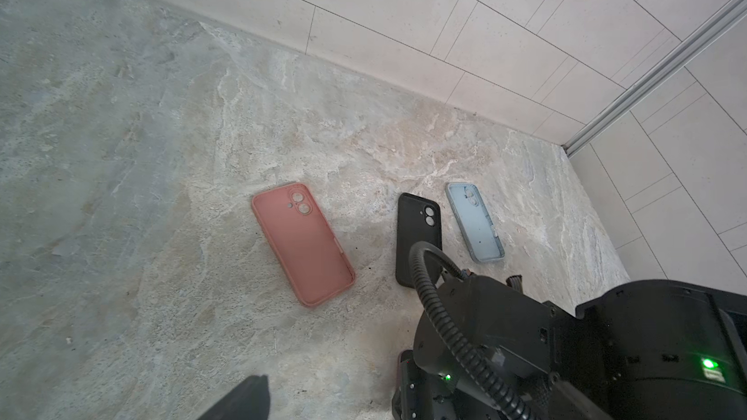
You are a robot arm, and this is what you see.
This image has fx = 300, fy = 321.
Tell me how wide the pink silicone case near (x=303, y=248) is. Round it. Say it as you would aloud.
three inches
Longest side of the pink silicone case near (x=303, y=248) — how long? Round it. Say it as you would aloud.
six inches
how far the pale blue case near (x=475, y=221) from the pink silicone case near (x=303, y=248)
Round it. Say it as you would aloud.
twelve inches
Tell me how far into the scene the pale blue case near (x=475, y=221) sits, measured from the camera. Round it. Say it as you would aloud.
twenty-two inches
